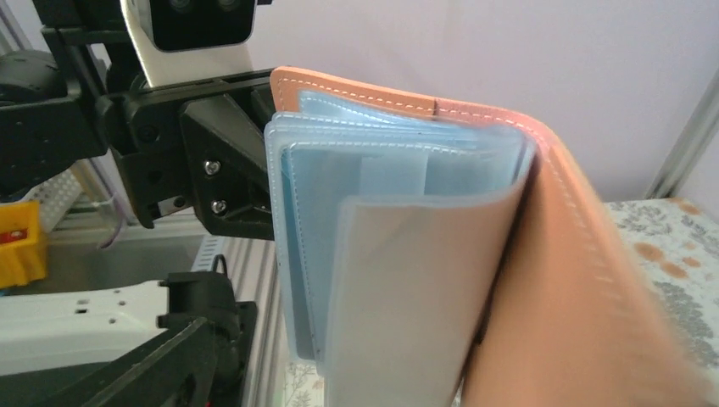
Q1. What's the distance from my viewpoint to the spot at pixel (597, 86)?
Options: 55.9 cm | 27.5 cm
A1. 55.9 cm

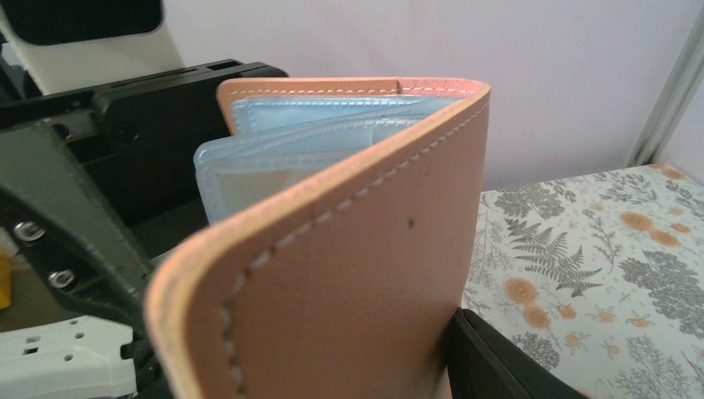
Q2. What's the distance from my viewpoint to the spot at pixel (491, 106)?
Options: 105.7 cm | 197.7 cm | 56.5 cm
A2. 56.5 cm

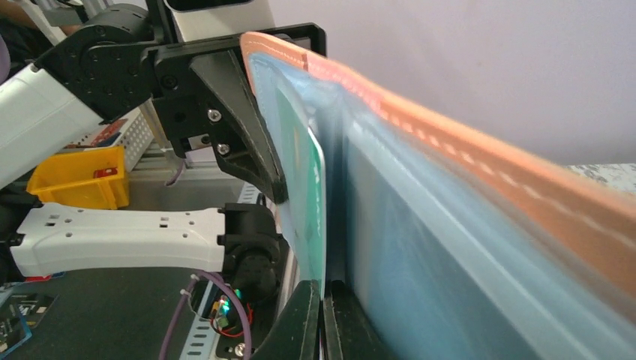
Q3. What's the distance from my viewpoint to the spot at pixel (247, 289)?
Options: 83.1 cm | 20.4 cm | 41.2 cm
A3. 41.2 cm

